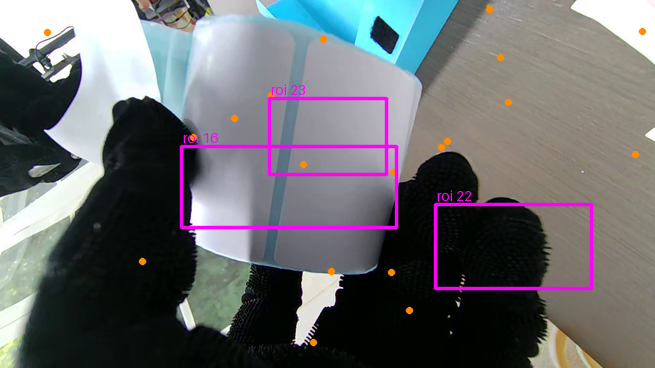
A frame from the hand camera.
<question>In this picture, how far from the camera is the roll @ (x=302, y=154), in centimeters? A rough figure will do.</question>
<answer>About 8 cm.</answer>
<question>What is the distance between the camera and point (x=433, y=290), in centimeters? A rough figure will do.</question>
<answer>About 9 cm.</answer>
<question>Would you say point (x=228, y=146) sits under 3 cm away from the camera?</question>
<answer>No.</answer>
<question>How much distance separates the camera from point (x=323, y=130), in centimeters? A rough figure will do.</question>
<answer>About 8 cm.</answer>
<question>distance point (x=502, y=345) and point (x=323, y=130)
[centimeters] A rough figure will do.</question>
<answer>About 8 cm.</answer>
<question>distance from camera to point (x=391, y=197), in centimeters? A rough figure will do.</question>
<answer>About 10 cm.</answer>
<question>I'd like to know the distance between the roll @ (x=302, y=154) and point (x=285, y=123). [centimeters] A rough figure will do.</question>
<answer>About 1 cm.</answer>
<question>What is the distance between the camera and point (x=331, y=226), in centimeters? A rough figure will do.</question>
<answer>About 9 cm.</answer>
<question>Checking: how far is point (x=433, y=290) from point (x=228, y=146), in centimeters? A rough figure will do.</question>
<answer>About 8 cm.</answer>
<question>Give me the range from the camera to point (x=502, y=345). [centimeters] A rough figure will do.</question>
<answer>About 8 cm.</answer>
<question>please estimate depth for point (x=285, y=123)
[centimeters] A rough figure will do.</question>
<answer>About 8 cm.</answer>
